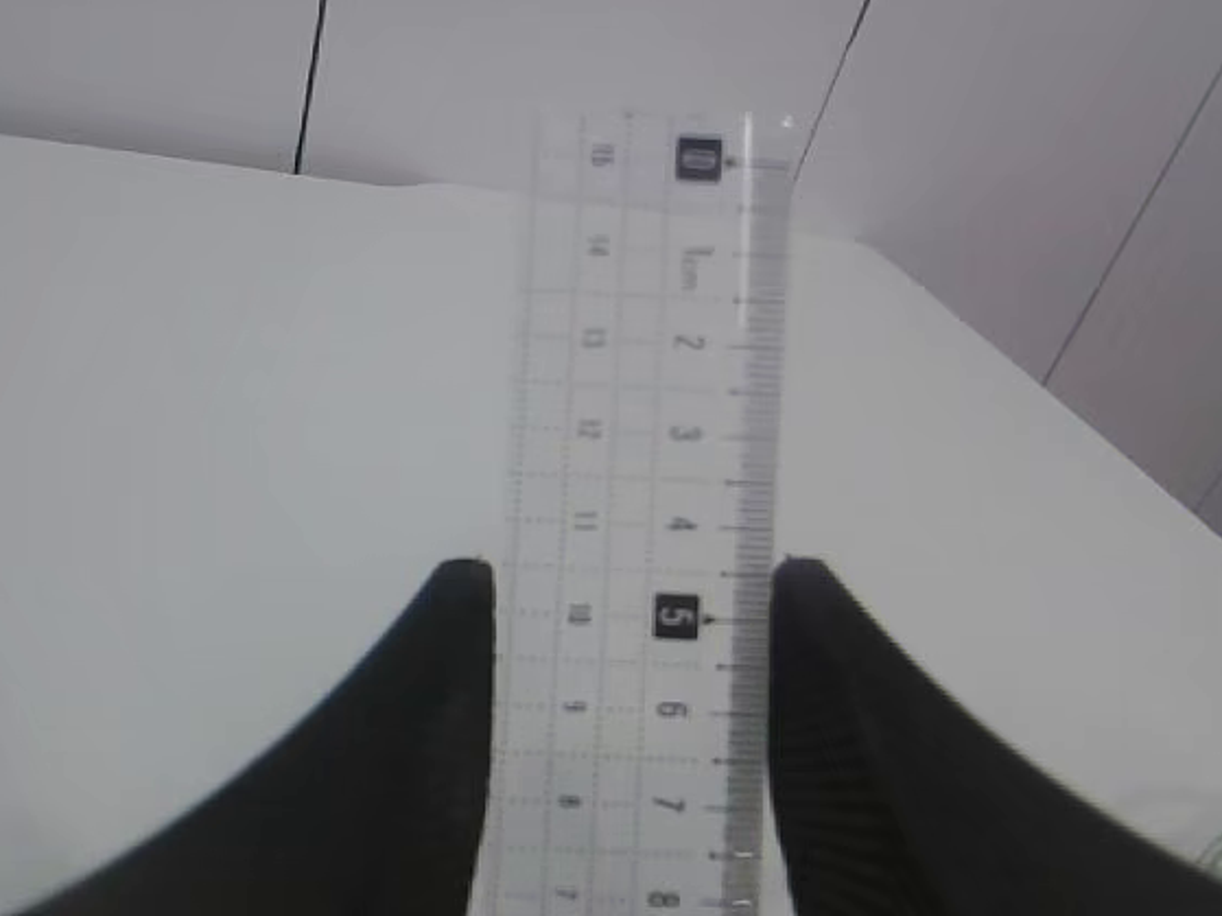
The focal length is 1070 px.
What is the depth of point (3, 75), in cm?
65.6
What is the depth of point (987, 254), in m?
1.023
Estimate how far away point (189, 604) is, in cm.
37.8
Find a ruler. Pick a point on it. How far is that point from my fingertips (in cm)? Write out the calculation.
Where the fingertips would meet: pixel (631, 637), depth ≈ 12.0 cm
Ruler: pixel (626, 790), depth ≈ 12.0 cm
Ahead = object depth - fingertip depth = 12.0 - 12.0 = 0.0 cm
Right of the fingertips ≈ -0.1 cm
Down from the fingertips ≈ 1.7 cm
Distance = √(ahead² + right² + down²) = √(0.0² + (-0.1)² + 1.7²) = 1.7 cm
